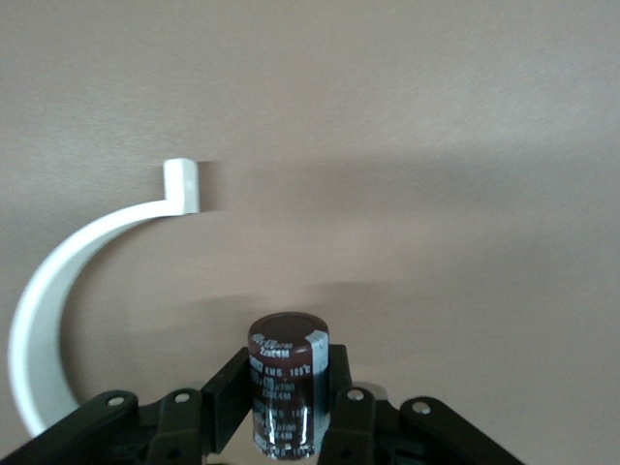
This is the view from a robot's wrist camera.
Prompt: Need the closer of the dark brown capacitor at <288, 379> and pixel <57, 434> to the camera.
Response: The nearer one is pixel <57, 434>.

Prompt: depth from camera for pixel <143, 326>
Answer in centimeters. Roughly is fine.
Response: Roughly 20 centimeters.

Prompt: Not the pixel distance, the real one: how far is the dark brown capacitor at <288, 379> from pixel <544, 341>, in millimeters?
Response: Looks like 171 millimeters.

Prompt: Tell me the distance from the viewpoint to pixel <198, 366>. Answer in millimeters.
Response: Roughly 204 millimeters from the viewpoint.

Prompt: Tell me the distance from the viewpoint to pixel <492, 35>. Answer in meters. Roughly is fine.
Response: The camera is 0.19 meters from pixel <492, 35>.

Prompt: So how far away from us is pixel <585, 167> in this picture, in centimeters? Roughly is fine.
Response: 20 centimeters, roughly.

